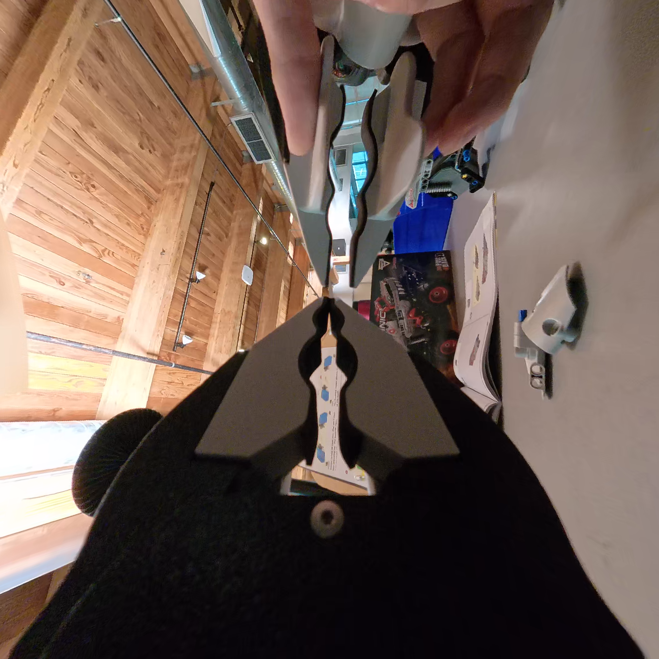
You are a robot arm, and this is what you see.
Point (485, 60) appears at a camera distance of 0.1m.
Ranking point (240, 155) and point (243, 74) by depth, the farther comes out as point (240, 155).
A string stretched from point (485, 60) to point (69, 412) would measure 3.3m.
